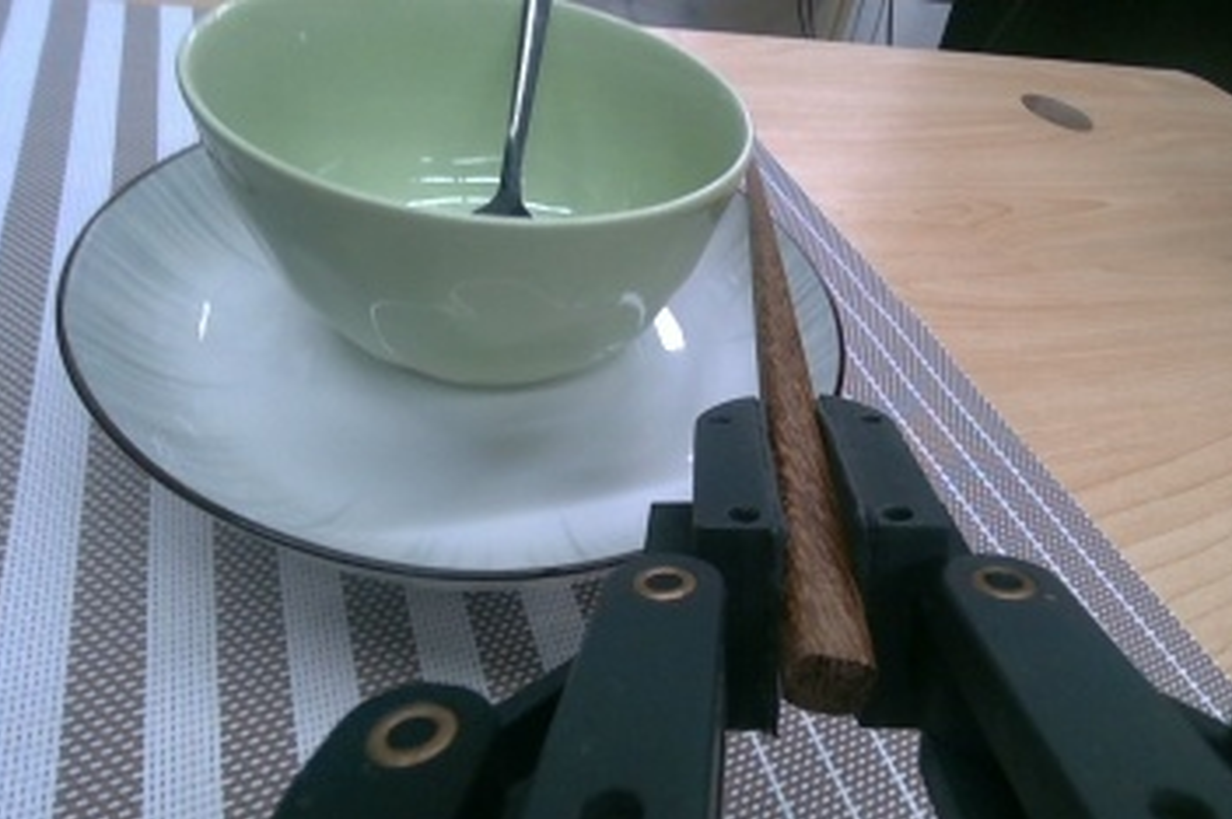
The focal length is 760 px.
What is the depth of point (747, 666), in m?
0.078
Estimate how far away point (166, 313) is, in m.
0.175
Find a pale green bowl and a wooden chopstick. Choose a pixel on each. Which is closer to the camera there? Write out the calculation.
Pale green bowl: pixel (348, 92), depth: about 19.3 cm
Wooden chopstick: pixel (827, 635), depth: about 7.4 cm
Compare the depths: 7.4 < 19.3
Closer to the camera: wooden chopstick
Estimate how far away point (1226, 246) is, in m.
0.392
